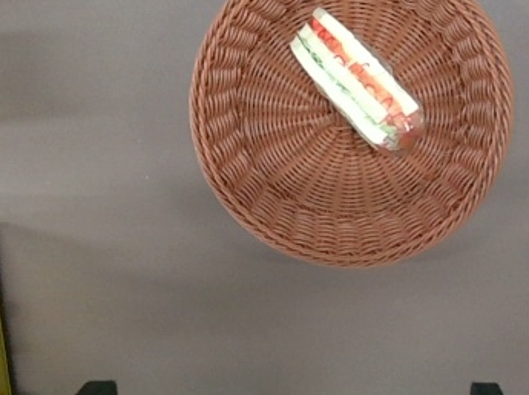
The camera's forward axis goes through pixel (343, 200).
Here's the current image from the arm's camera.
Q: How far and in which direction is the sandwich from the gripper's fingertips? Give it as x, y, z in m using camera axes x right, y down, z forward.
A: [0.022, -0.152, 0.328]
